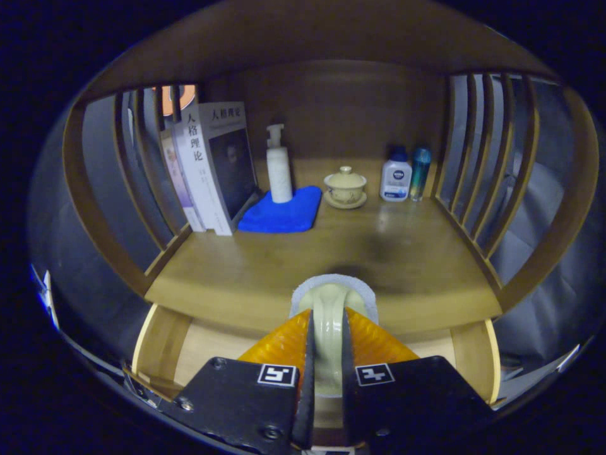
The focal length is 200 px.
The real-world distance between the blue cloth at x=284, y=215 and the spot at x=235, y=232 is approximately 4 inches.
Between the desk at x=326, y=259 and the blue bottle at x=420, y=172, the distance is 11 inches.
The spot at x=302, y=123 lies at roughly 14 inches from the camera.
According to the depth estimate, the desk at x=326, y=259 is 11 inches from the camera.
